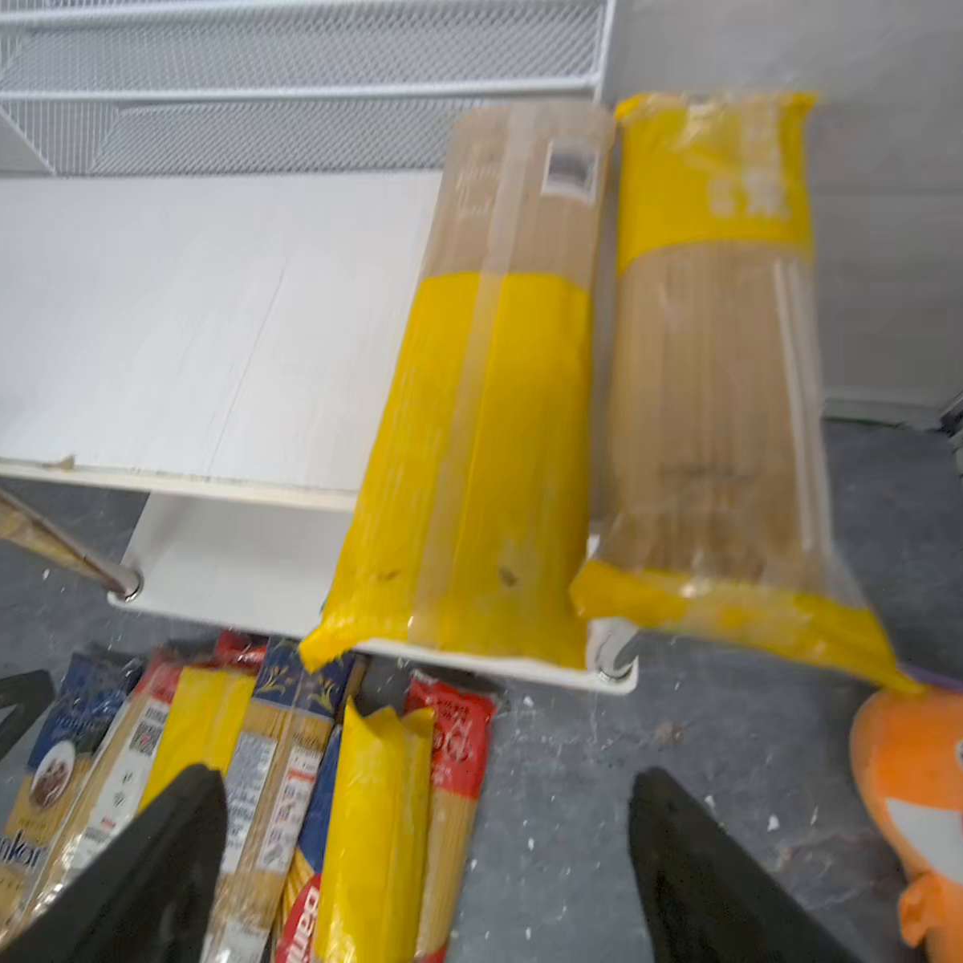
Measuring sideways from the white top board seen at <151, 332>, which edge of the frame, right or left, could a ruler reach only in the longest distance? right
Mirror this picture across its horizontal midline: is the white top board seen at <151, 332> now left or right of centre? left
